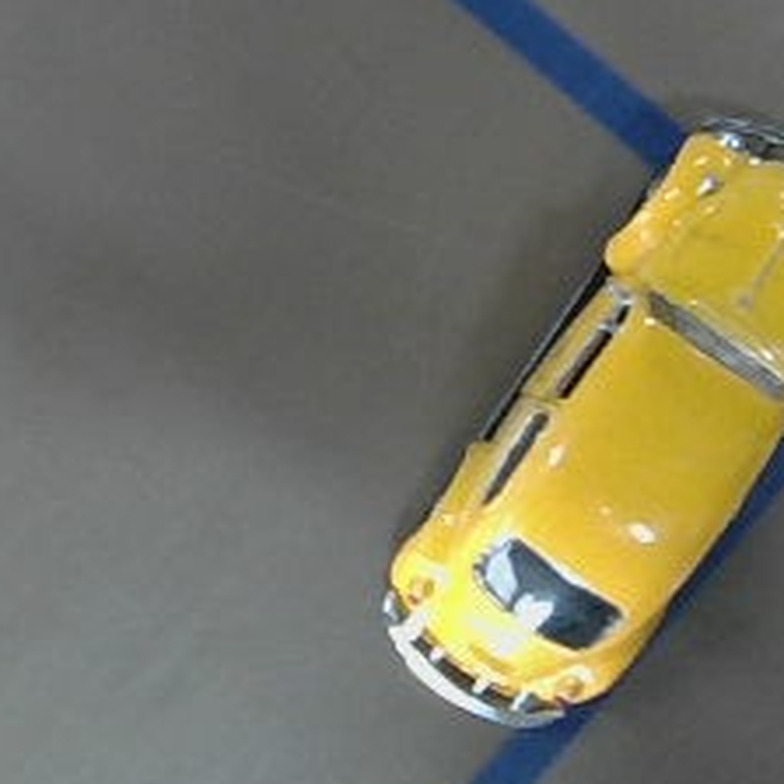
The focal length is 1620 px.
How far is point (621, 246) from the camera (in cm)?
31.2
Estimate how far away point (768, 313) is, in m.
0.294
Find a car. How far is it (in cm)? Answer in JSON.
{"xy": [628, 446], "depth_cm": 28.7}
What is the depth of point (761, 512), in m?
0.327
